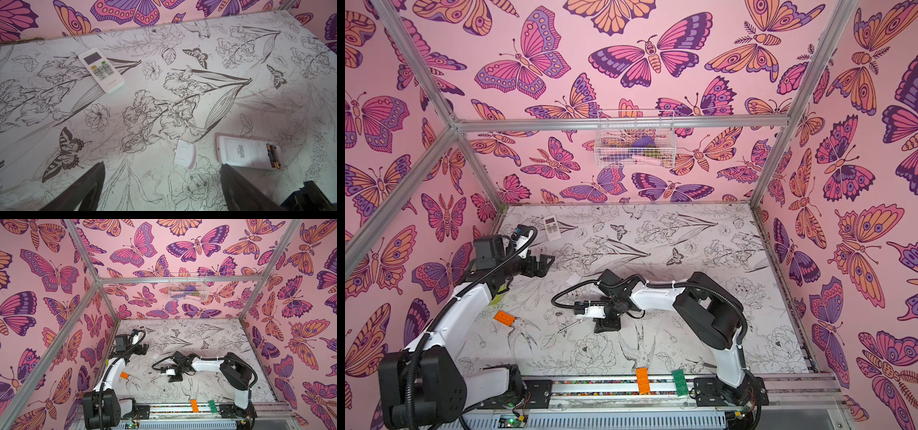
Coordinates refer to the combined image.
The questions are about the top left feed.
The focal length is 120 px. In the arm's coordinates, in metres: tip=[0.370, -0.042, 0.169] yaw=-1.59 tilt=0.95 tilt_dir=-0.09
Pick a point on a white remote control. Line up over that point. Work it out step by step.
White remote control: pixel (249, 153)
Spot straight below the gripper: (152, 170)
Gap right in the picture ~ 0.209 m
Gap up in the picture ~ 0.029 m
Picture right, in the arm's axes = (cos(yaw), sin(yaw)) = (cos(-1.59), sin(-1.59)) = (-0.019, -1.000)
Picture up, in the arm's axes = (-sin(yaw), cos(yaw)) = (1.000, -0.019)
Move = gap right * picture right + gap up * picture up = 0.209 * (-0.019, -1.000) + 0.029 * (1.000, -0.019) = (0.025, -0.210) m
Target = tip + move = (0.370, -0.042) + (0.025, -0.210) = (0.395, -0.252) m
Distance to move = sqrt(0.025**2 + (-0.210)**2) = 0.211 m
Lined up before moving (within 0.02 m)? 0.211 >= 0.02, so no
